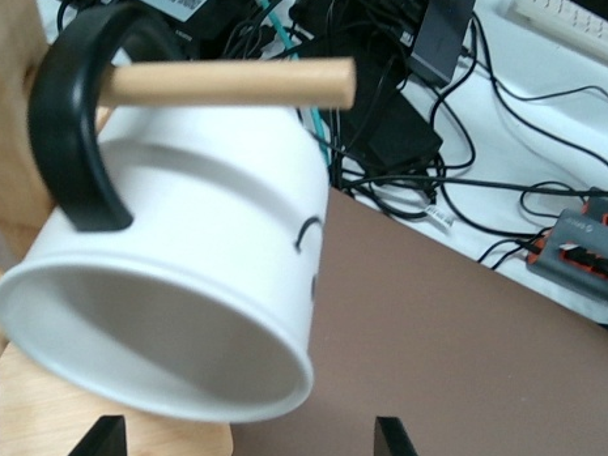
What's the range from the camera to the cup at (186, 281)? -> 117 mm
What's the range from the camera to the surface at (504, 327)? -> 478 mm
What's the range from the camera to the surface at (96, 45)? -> 114 mm
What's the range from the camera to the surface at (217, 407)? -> 179 mm
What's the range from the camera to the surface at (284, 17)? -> 648 mm
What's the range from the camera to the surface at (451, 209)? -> 550 mm
